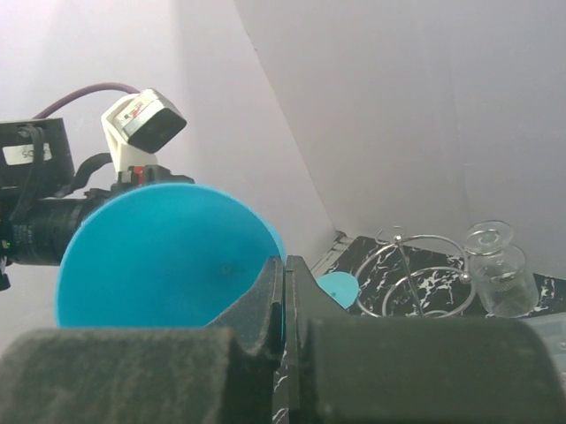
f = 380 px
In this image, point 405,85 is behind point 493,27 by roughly 13.9 cm.
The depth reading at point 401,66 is 63.3 cm.
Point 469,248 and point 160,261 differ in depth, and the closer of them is point 160,261.
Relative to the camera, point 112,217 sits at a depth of 14.9 cm.
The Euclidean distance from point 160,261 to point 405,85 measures 59.2 cm.
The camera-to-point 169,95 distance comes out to 73.2 cm.
